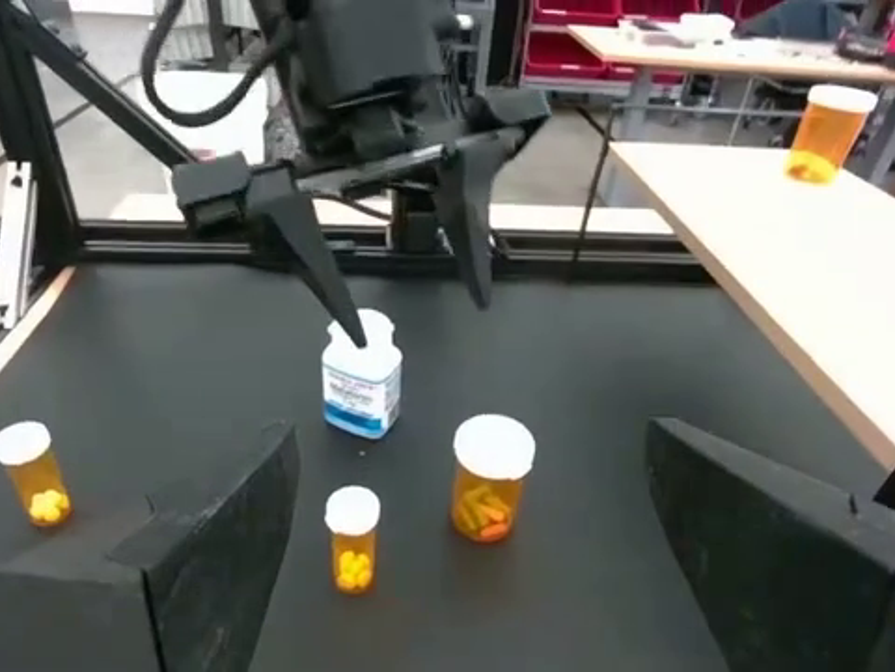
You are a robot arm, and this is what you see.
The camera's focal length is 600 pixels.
Is the white cap at (x=495, y=441) small enough across to fit a 10 cm opening?

Yes.

